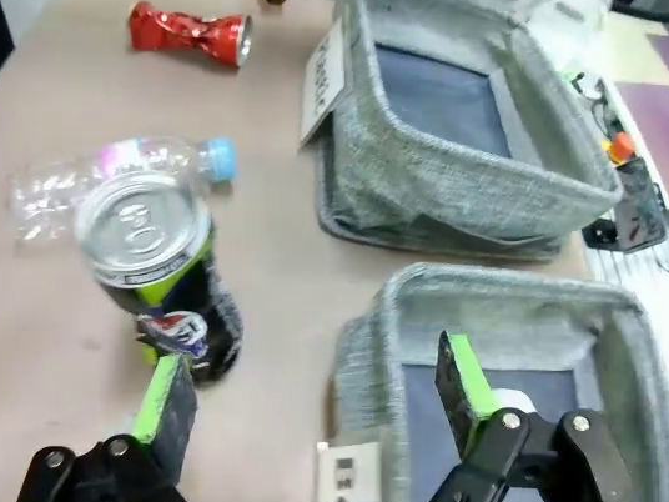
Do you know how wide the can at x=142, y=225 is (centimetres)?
4.6 cm
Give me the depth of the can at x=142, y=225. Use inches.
6.9 in
